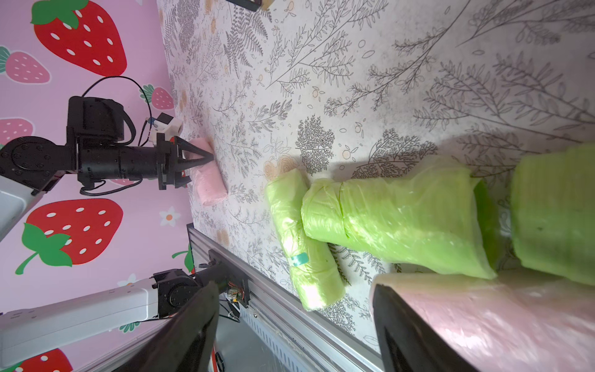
Would moving the gripper left in the camera's view bring it closer to the pink roll at pixel x=209, y=191? yes
Is pulling the pink roll at pixel x=209, y=191 to the left in the photo a way to move it away from the light green roll at pixel x=407, y=219? yes
Would moving the gripper right in the camera's view bring it closer to the light green roll at pixel x=407, y=219? yes
If the pink roll at pixel x=209, y=191 is ranked as less distant from the camera than the light green roll at pixel x=407, y=219, is that ranking correct or wrong? wrong
